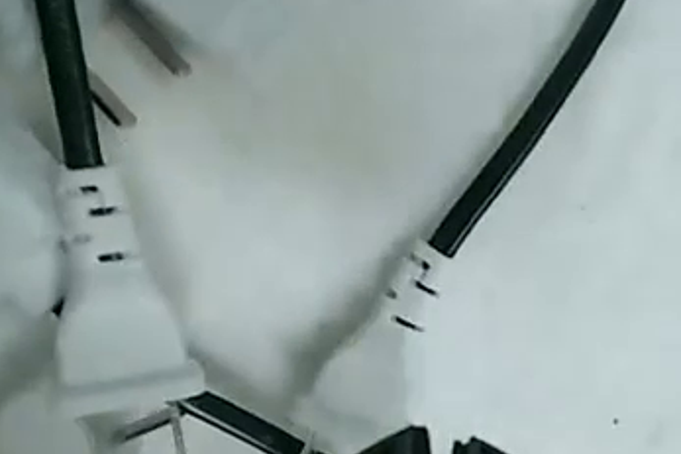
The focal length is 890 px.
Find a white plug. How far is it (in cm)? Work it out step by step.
Position in the image: (124, 360)
Endpoints: (121, 182), (131, 410)
Size in the image = √((131 − 121)² + (410 − 182)²) = 228 px
Physical size ≈ 3.7 cm
Depth = focal length × physical size / size in the image = 890 × 3.7 / 228 = 14.4 cm
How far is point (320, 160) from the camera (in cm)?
15.6
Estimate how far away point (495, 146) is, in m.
0.154
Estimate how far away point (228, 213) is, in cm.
15.9
